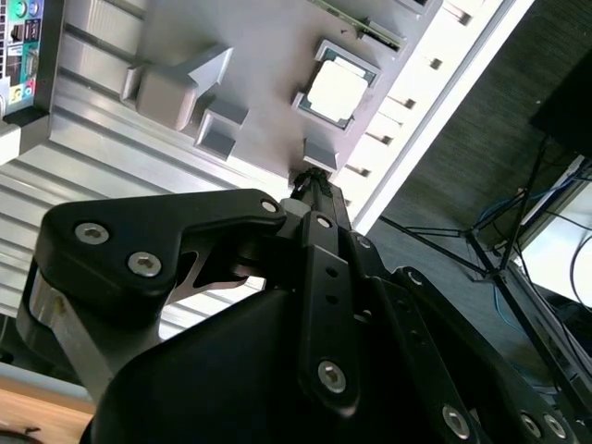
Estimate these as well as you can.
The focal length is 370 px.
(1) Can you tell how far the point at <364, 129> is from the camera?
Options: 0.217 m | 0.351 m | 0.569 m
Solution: 0.351 m
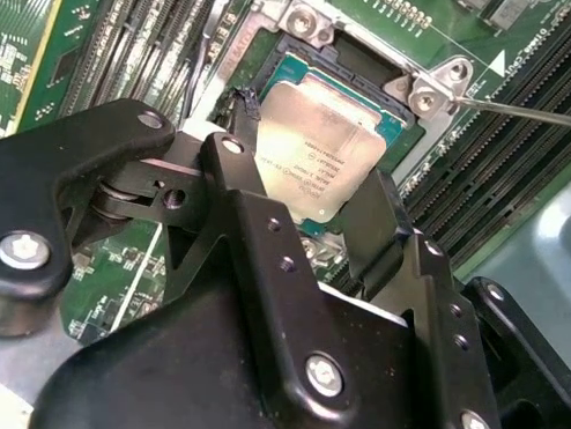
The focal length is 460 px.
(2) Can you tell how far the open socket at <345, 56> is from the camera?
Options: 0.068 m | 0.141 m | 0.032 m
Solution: 0.141 m
